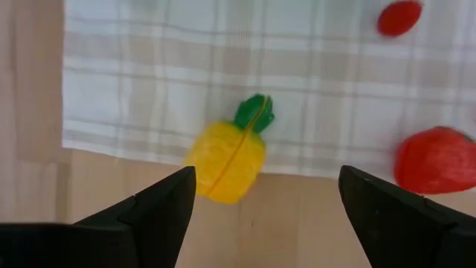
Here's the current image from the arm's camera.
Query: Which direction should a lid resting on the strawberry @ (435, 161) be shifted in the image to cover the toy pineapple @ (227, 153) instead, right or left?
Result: left
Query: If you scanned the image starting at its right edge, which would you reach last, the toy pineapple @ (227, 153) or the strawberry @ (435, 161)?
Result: the toy pineapple
